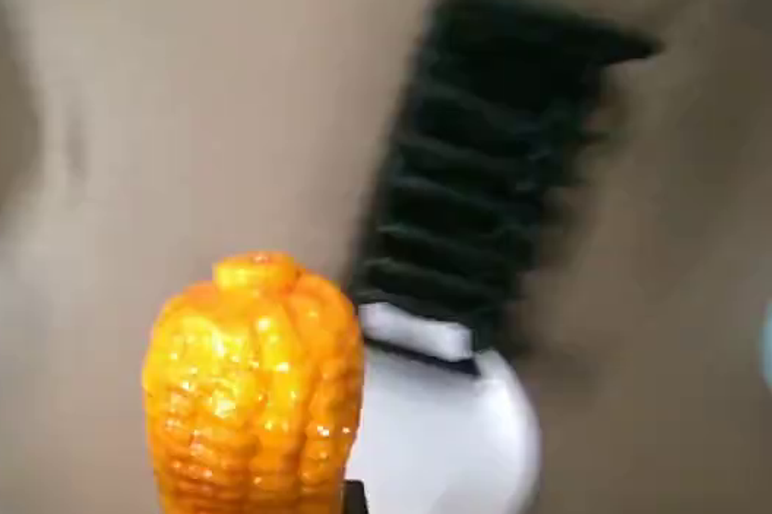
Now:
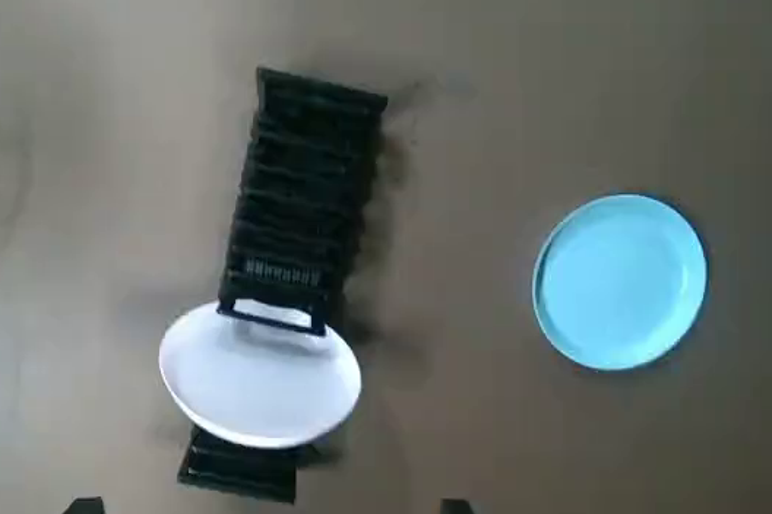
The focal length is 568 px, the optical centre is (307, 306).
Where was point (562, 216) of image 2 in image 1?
out of view
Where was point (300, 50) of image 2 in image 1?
out of view
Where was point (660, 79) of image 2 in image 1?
out of view
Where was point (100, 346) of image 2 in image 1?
hidden
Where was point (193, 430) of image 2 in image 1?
hidden
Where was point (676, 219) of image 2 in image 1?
out of view
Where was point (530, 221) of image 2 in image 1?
out of view
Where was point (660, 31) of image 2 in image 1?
out of view
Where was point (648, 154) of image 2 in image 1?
out of view
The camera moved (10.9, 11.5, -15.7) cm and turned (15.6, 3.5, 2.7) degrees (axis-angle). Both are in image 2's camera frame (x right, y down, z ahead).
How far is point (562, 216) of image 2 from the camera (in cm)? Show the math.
Match in image 1: out of view, so can't triangulate
Estimated depth ≈ 59.5 cm
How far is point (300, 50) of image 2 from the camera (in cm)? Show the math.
Match in image 1: out of view, so can't triangulate
Estimated depth ≈ 56.2 cm
